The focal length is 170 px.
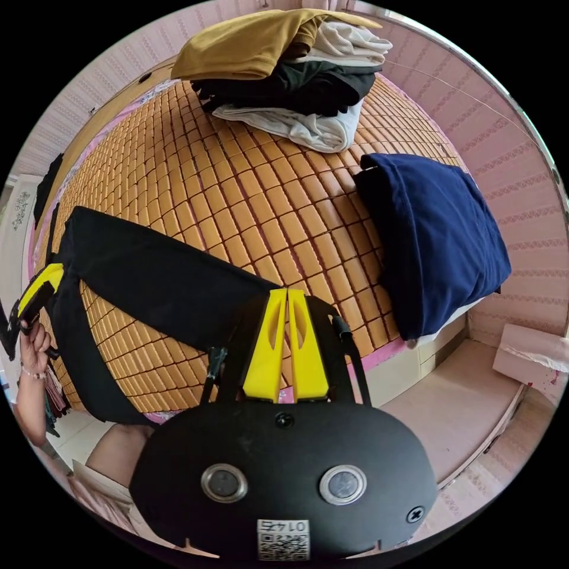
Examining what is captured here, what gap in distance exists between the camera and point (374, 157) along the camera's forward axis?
4.49 inches

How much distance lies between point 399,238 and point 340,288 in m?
0.08

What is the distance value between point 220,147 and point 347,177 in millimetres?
172

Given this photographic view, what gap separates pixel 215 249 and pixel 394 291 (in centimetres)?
19.8

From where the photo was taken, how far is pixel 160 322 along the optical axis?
16.9cm

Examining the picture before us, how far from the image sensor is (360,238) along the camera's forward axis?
167 mm

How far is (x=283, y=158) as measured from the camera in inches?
6.41

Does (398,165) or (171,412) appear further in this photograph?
(171,412)

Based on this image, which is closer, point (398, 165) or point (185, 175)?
point (398, 165)

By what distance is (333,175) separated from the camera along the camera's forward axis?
0.541 feet

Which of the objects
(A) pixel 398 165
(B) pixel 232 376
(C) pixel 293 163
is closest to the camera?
(B) pixel 232 376

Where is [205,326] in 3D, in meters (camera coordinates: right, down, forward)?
(-0.089, 0.041, 0.171)

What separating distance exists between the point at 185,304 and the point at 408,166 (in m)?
0.28

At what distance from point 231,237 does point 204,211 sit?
0.05 m

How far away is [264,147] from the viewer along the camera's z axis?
0.536 feet

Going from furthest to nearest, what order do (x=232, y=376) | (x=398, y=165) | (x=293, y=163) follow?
(x=293, y=163)
(x=398, y=165)
(x=232, y=376)

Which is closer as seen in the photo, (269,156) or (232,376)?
(232,376)

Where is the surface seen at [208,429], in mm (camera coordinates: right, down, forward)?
(-25, 45, 39)

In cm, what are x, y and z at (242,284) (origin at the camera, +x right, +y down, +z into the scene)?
(-4.4, -0.6, 17.0)

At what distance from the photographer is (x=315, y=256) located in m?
0.17

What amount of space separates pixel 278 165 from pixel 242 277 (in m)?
0.14

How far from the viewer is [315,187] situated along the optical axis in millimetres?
164

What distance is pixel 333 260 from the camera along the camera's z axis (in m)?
0.17
